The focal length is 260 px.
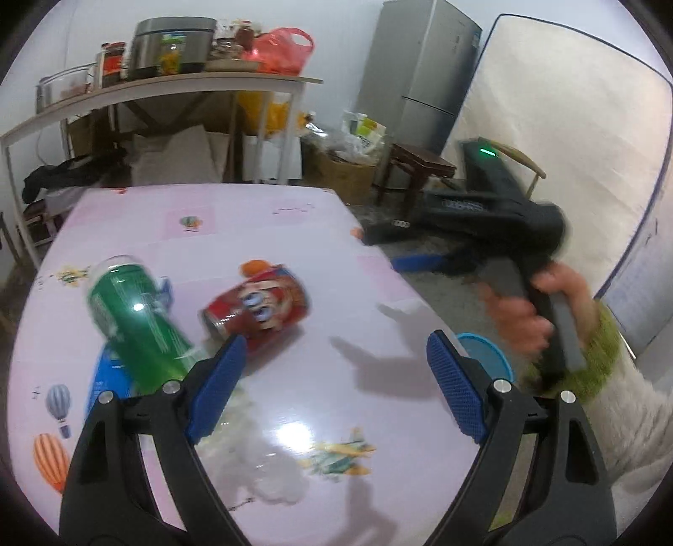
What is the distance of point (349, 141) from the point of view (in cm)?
142.9

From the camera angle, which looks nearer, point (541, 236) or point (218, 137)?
point (541, 236)

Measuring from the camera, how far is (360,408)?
22.0cm

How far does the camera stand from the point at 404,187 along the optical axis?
1.879 metres

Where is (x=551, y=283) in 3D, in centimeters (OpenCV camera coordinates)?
(15.7, 1.1, 14.3)

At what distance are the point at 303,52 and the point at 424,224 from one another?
2.960 ft

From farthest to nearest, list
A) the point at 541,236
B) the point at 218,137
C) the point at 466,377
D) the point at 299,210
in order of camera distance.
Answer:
the point at 218,137 → the point at 299,210 → the point at 541,236 → the point at 466,377

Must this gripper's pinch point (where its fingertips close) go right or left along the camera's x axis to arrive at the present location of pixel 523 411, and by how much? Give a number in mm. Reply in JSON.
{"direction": "right", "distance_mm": 57}

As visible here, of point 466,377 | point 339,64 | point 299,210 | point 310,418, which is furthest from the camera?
point 339,64

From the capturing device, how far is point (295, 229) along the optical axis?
1.398ft

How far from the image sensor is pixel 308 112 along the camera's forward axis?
1796 mm

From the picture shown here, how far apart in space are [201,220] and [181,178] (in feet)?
2.838

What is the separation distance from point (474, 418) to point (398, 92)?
192.1 centimetres

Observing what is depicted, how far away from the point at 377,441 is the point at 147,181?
1178 mm

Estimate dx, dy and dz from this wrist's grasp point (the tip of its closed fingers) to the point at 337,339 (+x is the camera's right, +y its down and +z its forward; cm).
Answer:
(0.0, 4.4, 14.7)

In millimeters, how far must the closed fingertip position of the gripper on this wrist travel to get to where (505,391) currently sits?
86

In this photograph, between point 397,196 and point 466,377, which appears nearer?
point 466,377

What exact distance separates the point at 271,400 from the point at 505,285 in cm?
22.2

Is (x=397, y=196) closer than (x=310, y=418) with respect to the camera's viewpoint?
No

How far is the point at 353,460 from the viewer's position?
178mm

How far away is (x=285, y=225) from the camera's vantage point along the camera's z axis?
0.427m

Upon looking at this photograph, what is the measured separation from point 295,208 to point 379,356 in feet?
1.062

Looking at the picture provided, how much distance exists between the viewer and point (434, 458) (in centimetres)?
18.5

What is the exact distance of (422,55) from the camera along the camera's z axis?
3.935 ft

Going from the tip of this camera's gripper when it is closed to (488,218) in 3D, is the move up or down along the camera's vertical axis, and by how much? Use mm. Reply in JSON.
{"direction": "up", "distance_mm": 68}

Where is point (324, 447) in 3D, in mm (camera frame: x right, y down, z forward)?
(-11, 154, 184)

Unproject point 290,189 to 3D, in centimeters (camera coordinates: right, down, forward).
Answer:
(-10.3, -17.2, 54.0)
